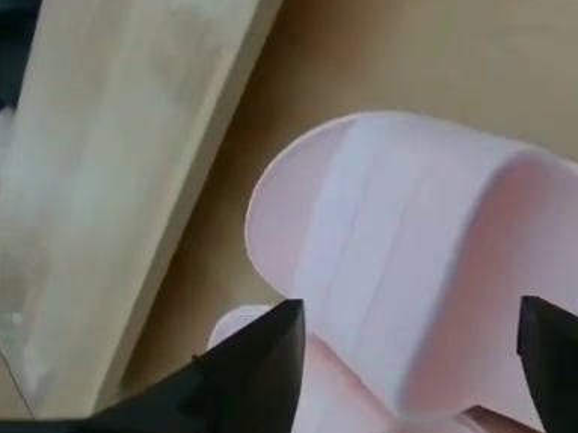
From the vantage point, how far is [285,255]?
236mm

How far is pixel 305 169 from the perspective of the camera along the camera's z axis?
22.9 cm

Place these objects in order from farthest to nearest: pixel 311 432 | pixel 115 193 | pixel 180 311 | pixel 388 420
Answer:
pixel 180 311
pixel 115 193
pixel 311 432
pixel 388 420

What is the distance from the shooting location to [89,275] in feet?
1.050

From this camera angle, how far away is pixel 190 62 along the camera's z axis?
0.828ft

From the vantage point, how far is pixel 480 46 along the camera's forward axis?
0.205 meters

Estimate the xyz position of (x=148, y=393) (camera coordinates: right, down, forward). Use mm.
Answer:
(-18, 23, 66)

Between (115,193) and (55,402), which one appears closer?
(115,193)

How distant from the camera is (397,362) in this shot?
154mm

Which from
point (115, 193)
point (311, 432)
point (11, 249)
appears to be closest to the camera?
point (311, 432)

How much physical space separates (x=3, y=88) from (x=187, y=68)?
0.888ft

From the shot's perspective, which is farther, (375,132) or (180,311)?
(180,311)

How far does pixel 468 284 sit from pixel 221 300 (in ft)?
0.640

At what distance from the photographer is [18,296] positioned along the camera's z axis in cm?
39.1

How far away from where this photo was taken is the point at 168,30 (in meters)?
0.266

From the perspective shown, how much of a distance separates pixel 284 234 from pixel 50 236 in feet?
0.648

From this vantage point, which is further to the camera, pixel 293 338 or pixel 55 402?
pixel 55 402

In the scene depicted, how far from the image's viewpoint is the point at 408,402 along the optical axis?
0.153 meters

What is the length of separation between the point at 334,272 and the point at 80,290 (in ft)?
0.698

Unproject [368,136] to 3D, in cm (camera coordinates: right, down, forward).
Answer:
(3.0, -2.9, 17.7)

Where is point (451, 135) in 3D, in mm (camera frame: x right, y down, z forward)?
(56, -28, 162)

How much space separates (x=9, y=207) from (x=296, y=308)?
36.9 centimetres

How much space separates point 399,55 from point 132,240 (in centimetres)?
17.6
